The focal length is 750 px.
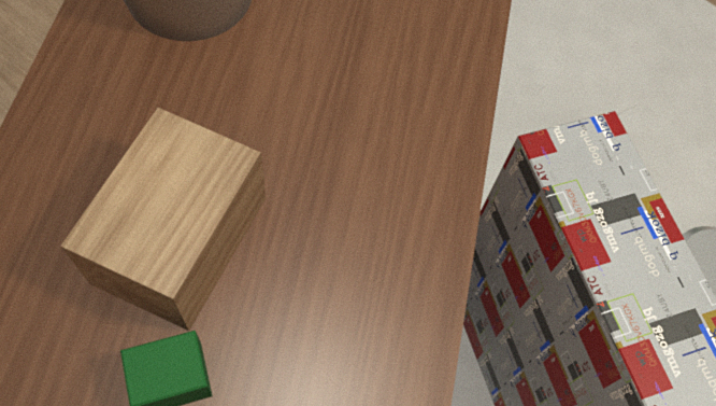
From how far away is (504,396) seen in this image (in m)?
0.497

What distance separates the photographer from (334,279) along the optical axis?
0.284 metres

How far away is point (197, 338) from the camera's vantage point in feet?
0.835

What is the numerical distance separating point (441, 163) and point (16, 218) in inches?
6.56

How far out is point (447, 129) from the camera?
12.42 inches

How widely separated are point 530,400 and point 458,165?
0.205 metres

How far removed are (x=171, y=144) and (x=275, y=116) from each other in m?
0.061

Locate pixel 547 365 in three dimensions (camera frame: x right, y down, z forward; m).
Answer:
(0.104, 0.089, 0.410)

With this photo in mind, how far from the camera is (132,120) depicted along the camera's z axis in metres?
0.308

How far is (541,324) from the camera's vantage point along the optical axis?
404 mm

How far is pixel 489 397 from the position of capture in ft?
1.729

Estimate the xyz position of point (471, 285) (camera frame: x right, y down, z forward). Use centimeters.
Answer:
(7.7, 5.6, 50.5)

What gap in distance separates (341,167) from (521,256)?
0.146 m

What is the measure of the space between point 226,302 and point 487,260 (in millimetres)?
224

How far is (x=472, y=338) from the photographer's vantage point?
1.752 ft

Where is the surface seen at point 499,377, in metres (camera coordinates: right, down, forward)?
(0.094, 0.116, 0.497)

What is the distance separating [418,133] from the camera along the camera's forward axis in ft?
1.030
